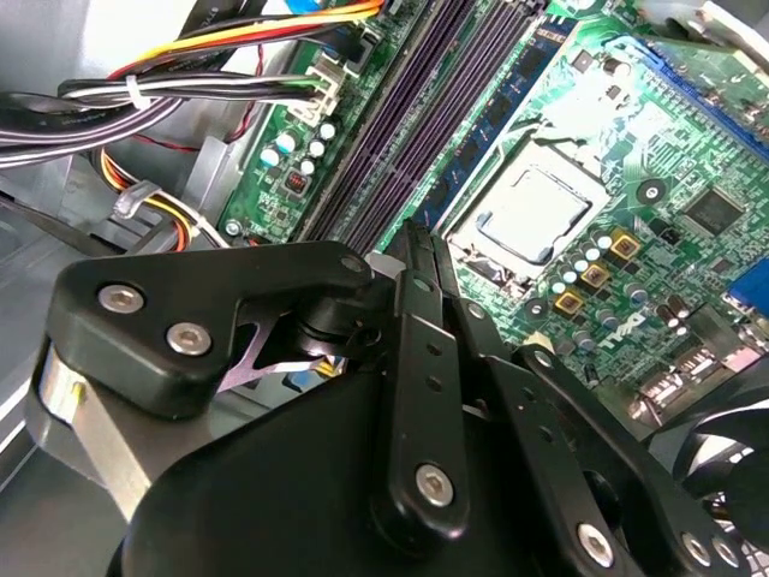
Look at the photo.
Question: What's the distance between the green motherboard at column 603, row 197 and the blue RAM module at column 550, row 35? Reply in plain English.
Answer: Straight line: 7 centimeters.

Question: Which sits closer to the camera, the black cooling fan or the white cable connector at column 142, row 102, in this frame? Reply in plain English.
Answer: I'd say the white cable connector.

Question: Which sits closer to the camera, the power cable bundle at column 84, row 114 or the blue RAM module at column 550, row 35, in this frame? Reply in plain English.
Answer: The closer one is the power cable bundle.

